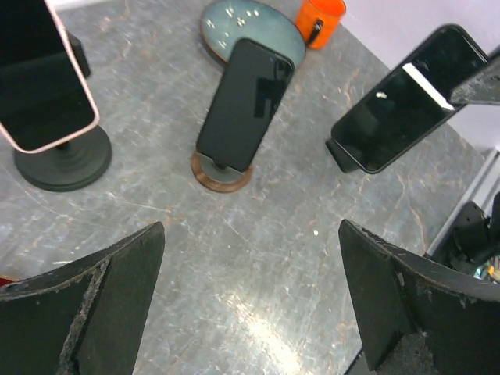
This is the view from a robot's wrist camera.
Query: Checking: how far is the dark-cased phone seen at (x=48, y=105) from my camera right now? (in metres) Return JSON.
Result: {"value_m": 0.259}
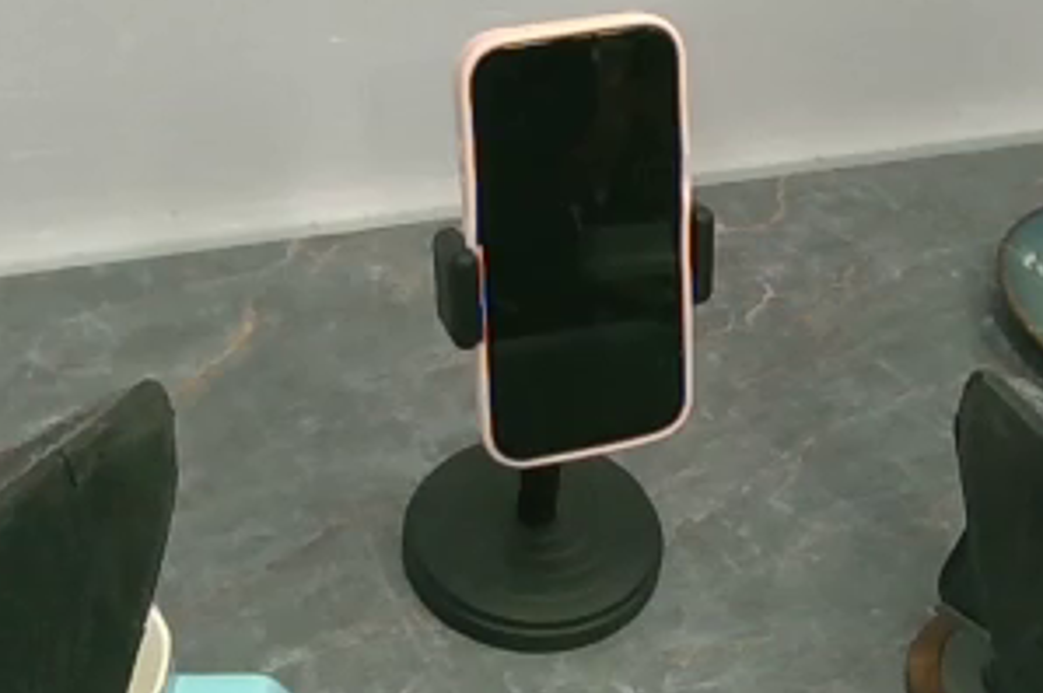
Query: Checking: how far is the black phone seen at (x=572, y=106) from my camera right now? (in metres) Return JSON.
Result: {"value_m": 0.432}
